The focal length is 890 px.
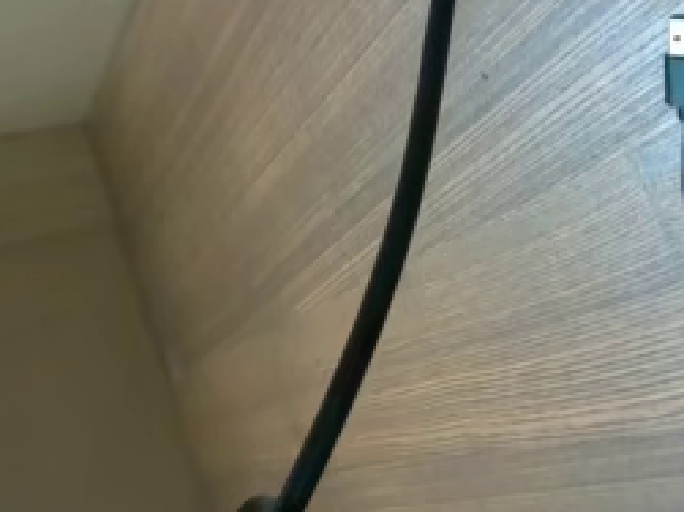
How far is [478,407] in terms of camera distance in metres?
0.45

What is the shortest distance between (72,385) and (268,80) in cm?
42.3

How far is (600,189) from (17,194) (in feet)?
2.11

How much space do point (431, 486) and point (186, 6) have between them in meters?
0.36

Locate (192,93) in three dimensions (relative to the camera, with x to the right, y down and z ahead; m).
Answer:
(-0.111, -0.119, 0.639)

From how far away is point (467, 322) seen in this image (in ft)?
1.42

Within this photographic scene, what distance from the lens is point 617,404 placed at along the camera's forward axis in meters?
0.36

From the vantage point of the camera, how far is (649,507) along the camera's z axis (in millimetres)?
366

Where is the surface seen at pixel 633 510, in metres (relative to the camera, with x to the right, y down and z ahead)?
(0.116, 0.103, 0.374)

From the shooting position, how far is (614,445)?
373mm

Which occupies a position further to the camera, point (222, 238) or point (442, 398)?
point (222, 238)

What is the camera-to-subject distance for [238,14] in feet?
1.80

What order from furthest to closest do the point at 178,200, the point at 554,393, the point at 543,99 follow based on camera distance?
the point at 178,200 → the point at 554,393 → the point at 543,99

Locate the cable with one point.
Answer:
[415, 175]

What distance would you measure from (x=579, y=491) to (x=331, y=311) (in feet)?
0.64

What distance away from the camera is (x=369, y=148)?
1.525 ft

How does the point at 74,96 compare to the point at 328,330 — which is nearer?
the point at 328,330

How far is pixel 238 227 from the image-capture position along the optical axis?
24.95 inches
